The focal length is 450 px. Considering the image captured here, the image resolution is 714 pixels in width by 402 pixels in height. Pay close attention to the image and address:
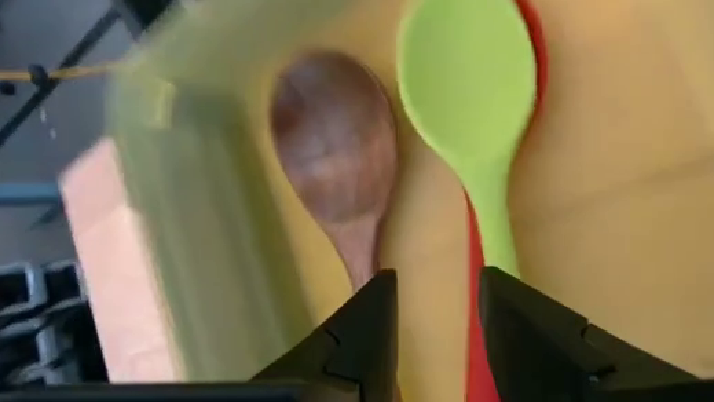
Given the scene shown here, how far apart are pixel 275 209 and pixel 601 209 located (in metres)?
0.149

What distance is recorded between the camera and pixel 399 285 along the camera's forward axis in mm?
191

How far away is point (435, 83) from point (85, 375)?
204.8cm

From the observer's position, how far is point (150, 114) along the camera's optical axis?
0.207m

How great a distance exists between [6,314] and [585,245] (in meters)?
2.079

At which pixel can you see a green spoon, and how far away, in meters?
(471, 84), 0.151 meters

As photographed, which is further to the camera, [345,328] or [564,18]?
[564,18]

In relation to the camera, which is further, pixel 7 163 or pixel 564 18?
pixel 7 163

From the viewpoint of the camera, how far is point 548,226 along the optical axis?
0.157 m

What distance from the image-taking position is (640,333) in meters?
0.142

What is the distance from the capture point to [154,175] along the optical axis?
7.89 inches

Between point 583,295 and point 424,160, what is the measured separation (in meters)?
0.079

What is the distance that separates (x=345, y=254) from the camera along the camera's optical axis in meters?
0.191

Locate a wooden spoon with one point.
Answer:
(340, 146)

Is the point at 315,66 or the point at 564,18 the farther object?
the point at 315,66

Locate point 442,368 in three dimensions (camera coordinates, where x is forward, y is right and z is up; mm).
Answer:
(182, 36, -70)

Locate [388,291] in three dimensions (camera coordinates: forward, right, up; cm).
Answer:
(9.0, 0.7, -1.8)

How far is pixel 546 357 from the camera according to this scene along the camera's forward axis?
0.216ft

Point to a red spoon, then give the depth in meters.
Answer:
(472,251), 0.166 meters

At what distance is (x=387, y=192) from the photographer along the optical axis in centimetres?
18.2
